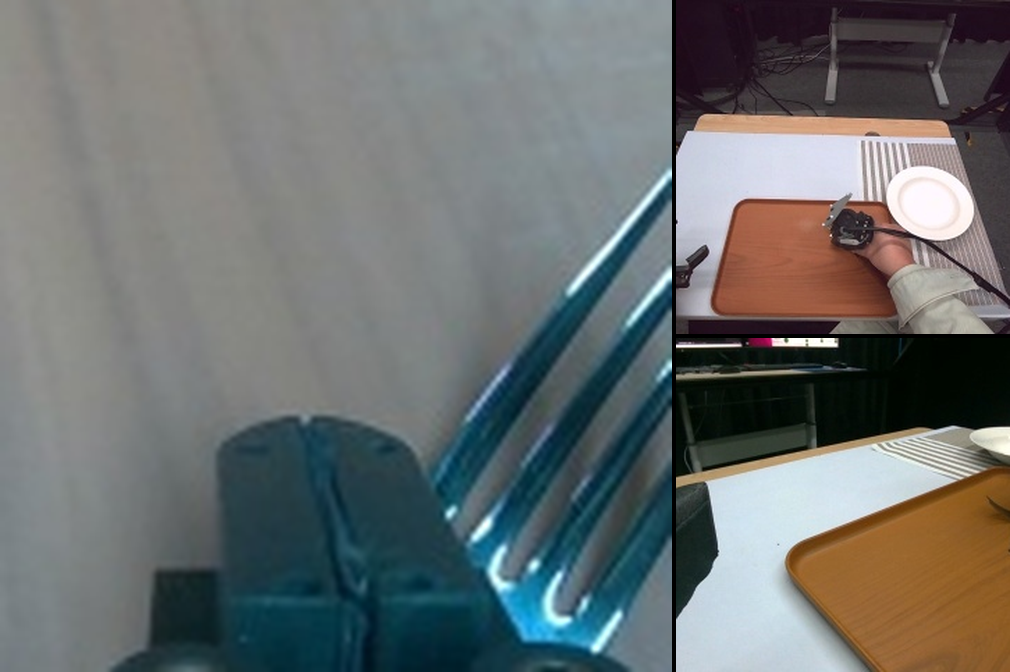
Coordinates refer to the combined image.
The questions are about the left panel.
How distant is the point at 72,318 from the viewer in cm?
11.5

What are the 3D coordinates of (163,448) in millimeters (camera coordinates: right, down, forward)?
(-18, 12, 113)

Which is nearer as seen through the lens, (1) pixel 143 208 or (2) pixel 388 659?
(2) pixel 388 659

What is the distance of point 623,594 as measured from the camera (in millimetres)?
115

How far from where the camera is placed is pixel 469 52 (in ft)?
0.423

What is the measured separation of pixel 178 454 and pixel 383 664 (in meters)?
0.045

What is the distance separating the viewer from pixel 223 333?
0.117 meters

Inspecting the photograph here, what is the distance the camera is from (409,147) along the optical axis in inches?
4.93

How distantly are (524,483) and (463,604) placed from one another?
0.116 ft

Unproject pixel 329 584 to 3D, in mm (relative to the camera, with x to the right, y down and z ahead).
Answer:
(-1, 17, 75)

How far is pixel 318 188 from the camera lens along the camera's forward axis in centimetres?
12.2

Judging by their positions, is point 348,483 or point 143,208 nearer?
point 348,483

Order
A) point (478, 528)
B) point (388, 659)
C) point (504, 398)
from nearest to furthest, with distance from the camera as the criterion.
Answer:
point (388, 659) < point (478, 528) < point (504, 398)

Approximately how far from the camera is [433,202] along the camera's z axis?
4.88 inches

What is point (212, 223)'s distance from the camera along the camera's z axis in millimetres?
120

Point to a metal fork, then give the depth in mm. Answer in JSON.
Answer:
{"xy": [638, 428], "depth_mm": 122}

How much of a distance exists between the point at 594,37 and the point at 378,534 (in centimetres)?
7.5

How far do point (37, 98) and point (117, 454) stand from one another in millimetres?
41
